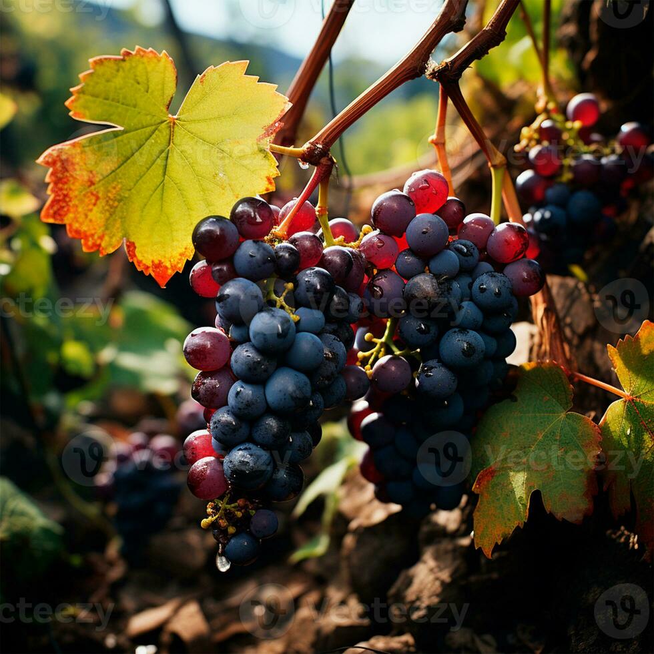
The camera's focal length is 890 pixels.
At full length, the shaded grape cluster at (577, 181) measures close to eighty-nine millimetres.
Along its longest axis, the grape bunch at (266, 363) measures one hundred thirty-two millimetres.
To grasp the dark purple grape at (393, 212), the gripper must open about seventeen millimetres.
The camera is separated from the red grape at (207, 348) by three hundred twenty-two millimetres.
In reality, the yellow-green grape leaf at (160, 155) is eighty-three millimetres wide.
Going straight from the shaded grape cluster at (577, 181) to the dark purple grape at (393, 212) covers one hundred forty-one millimetres.
